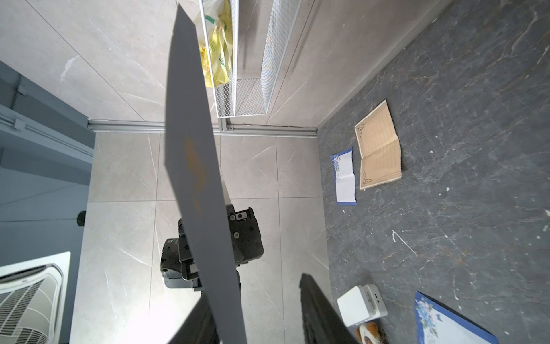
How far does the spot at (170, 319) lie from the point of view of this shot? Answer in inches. 27.5 inches
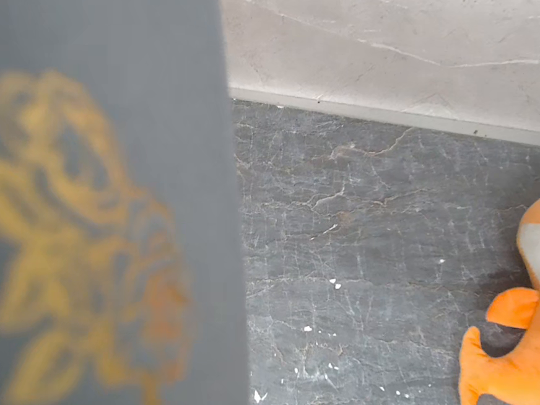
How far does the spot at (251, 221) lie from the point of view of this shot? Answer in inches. 18.4 inches
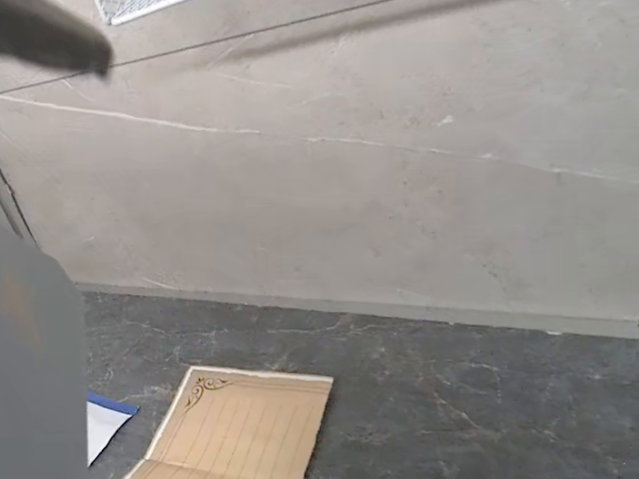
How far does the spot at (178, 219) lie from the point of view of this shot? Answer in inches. 25.0 inches
